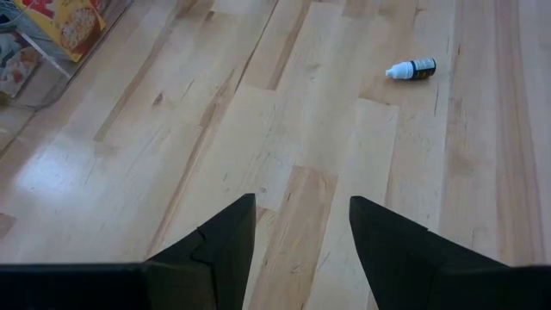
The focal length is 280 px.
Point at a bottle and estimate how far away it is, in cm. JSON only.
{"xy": [417, 69], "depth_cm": 28.4}
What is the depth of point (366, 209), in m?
0.092
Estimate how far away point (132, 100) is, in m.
0.320
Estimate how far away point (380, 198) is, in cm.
24.6
